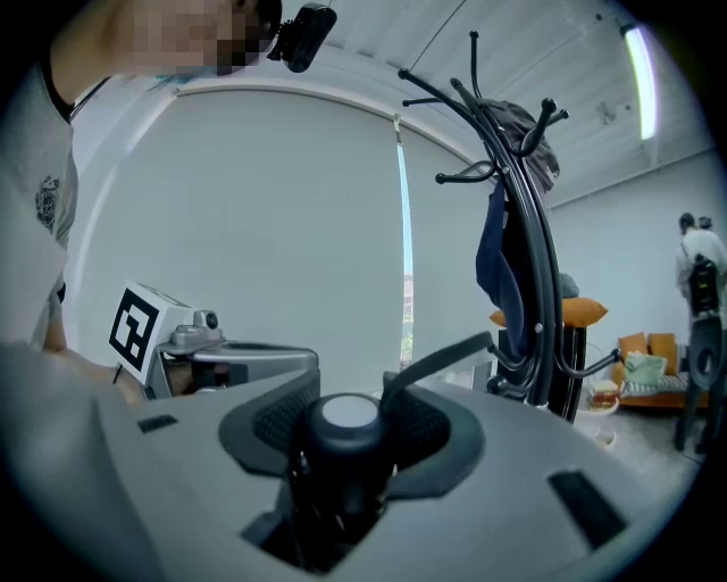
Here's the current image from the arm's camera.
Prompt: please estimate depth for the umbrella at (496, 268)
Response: 206 mm

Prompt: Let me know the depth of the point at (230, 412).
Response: 50 mm

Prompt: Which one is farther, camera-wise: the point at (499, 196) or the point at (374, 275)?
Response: the point at (374, 275)

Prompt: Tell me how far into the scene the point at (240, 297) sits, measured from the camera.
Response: 571 mm

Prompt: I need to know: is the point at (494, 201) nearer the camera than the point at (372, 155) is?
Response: yes

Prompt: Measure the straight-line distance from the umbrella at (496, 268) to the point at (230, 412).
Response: 307 mm

